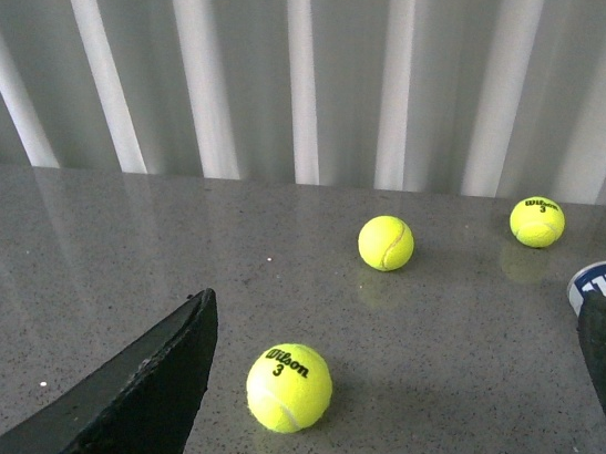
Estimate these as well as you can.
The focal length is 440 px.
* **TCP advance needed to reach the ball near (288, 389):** 14.2 cm.
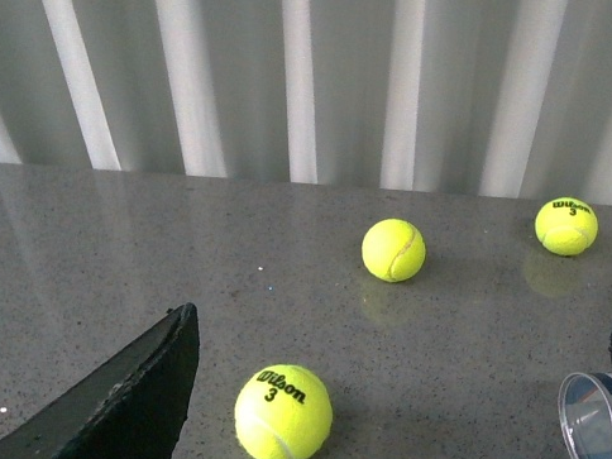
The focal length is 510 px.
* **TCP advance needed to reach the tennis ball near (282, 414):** 14.5 cm.
